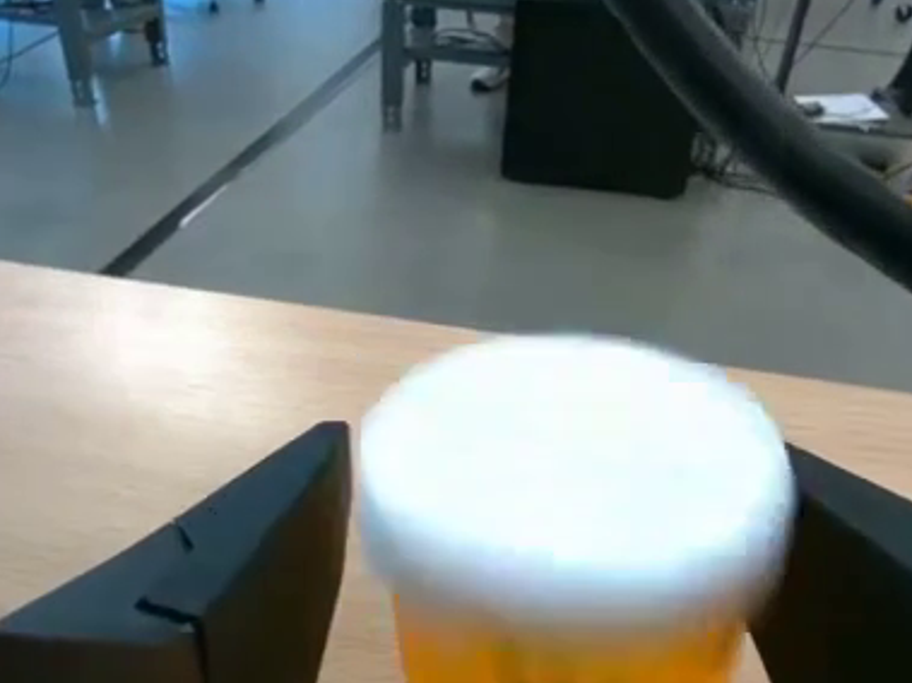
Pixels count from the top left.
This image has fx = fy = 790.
In this frame rotated by 180 degrees, is the orange medicine bottle located at [576, 621] to the right or left of the white cap located at [427, 501]?
Left.
If I put my fingers on the left side of the white cap located at [427, 501], from the camera's view, are they between the white cap located at [427, 501] and the orange medicine bottle located at [576, 621]?
No.
